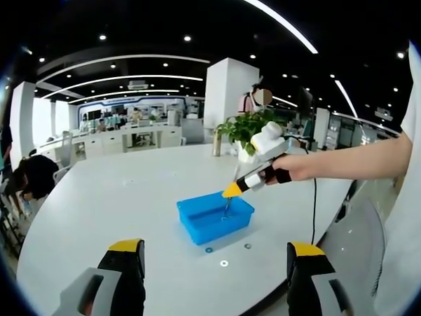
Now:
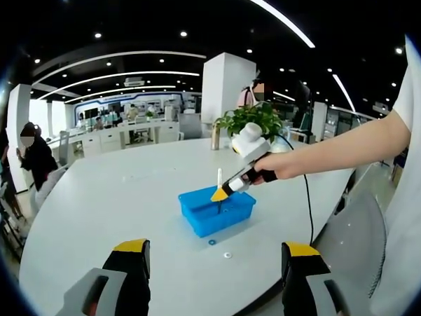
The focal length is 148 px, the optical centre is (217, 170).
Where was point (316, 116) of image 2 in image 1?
[318, 122]
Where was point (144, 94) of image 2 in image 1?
[148, 97]
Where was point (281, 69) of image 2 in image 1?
[284, 75]
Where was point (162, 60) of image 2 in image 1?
[166, 64]
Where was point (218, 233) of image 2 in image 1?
[216, 241]
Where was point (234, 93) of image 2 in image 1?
[236, 99]
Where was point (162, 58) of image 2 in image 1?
[166, 62]
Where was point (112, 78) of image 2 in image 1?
[116, 80]
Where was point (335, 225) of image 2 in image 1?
[336, 233]
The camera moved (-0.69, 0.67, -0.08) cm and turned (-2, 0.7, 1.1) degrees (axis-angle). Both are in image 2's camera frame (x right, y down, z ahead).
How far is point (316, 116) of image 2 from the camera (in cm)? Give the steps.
Same point in image 1: (318, 122)
Lens distortion: too large to triangulate
Depth by eye ≈ 505.9 cm
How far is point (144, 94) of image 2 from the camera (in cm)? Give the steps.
Same point in image 1: (148, 97)
Lens distortion: too large to triangulate
Depth by eye ≈ 434.9 cm
